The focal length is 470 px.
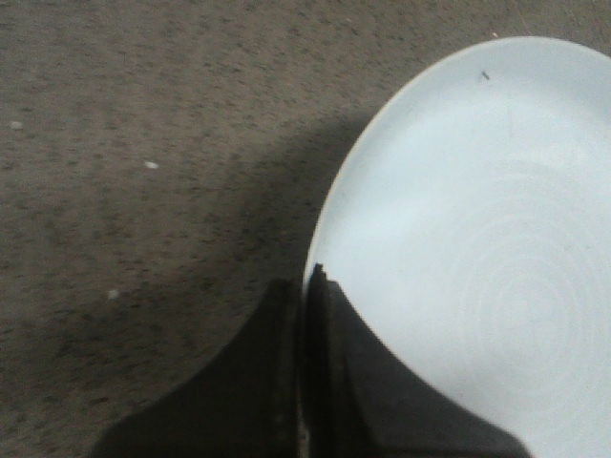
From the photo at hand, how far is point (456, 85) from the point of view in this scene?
0.161 meters

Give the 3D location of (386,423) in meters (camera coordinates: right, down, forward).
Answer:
(0.011, 0.028, 0.062)

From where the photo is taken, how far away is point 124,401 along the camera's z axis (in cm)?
18.1

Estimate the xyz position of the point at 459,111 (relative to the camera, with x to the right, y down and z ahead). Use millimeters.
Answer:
(54, -34, 166)

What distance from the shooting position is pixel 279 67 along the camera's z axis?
25.6cm

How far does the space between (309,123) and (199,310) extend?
0.369 feet

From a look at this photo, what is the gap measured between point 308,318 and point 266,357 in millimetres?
36

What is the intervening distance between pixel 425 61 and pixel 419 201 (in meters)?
0.160

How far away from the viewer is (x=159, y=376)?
18.7cm

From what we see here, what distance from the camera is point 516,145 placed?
17.7 cm

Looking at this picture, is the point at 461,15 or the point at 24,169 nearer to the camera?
the point at 24,169

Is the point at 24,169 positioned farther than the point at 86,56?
No

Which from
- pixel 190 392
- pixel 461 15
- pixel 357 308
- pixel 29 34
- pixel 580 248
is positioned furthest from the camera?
pixel 461 15

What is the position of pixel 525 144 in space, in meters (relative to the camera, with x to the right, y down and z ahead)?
(0.083, -0.024, 0.178)

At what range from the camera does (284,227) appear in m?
0.225

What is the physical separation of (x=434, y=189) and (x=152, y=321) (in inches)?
4.88

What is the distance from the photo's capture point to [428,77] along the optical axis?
6.11 inches

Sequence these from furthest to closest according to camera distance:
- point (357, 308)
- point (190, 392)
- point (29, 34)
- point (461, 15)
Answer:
1. point (461, 15)
2. point (29, 34)
3. point (357, 308)
4. point (190, 392)

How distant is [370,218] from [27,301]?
135 mm

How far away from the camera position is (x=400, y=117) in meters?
0.155

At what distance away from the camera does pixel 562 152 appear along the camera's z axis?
0.184 meters
